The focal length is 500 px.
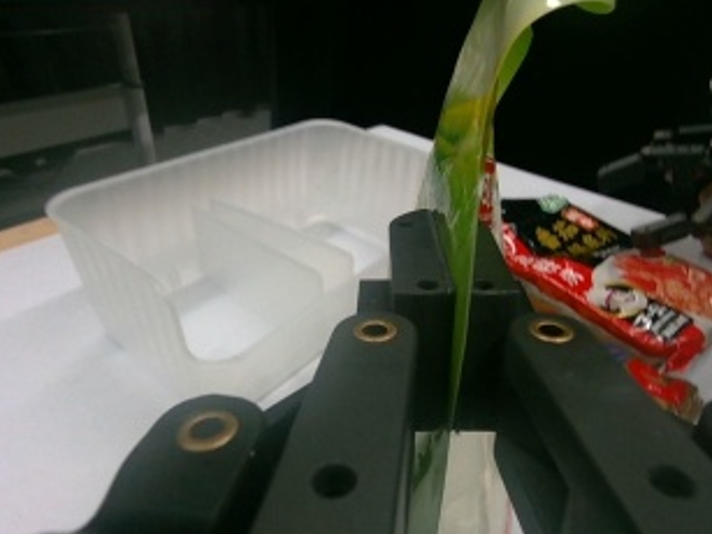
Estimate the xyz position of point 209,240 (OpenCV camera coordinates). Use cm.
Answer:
(-10.1, -1.9, 36.2)

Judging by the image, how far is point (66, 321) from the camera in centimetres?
34.5

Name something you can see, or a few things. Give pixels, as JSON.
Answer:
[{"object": "pouch", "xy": [465, 210]}]

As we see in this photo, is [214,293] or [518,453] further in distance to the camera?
[214,293]

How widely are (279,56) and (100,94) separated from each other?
2.242 ft

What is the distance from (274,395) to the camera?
295mm

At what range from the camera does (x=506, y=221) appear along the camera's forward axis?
16.98 inches

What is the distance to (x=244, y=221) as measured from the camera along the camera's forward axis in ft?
1.163

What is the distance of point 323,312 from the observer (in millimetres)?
303

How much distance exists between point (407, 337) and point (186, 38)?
8.469 feet

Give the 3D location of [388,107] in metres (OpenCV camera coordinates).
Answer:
(0.091, -0.432, 1.360)

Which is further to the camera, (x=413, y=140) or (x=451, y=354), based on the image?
(x=413, y=140)

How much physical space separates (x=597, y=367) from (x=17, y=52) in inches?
86.85

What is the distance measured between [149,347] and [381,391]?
0.252 meters

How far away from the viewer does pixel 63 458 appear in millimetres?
260

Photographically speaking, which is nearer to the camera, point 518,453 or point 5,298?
point 518,453

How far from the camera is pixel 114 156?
2.200 metres

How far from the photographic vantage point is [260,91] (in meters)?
2.748
